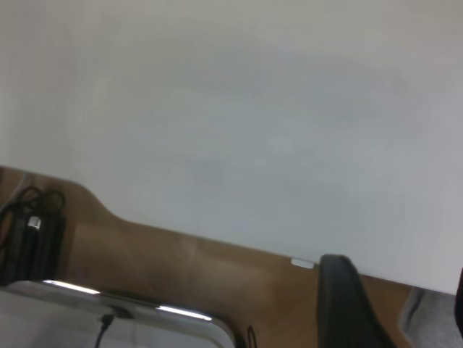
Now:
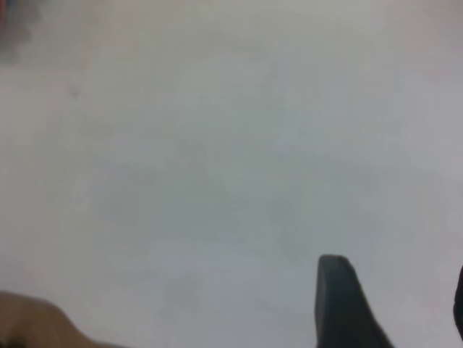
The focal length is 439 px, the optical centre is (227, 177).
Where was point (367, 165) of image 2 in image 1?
[423, 36]
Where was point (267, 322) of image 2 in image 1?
[298, 212]
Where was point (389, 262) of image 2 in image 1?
[435, 149]
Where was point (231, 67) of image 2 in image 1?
out of view
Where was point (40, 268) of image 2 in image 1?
[64, 154]
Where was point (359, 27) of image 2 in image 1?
out of view
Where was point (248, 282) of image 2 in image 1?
[279, 171]
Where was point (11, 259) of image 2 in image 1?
[34, 144]
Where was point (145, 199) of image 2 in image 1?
[167, 79]
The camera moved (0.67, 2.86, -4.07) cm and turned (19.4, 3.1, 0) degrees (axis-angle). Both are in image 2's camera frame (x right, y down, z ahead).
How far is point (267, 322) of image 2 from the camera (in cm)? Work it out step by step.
Same point in image 1: (298, 212)
Lens distortion: small
Corrected for the turn = (298, 212) rotated by (-19.4, -3.1, 0) degrees = (279, 371)
Shift in y = 371 − 322 = 49 px
Pixels from centre = 371 − 177 = 194 px
Depth = (focal length × move down − pixels from centre × move ahead) / shift = (439 × 2.86 − 194 × (-4.07)) / 49 = (1255.54 − (-789.58)) / 49 = 2045.12 / 49 = 41.7 cm
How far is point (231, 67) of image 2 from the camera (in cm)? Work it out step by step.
Same point in image 1: out of view, so can't triangulate
Estimated depth ≈ 56.4 cm
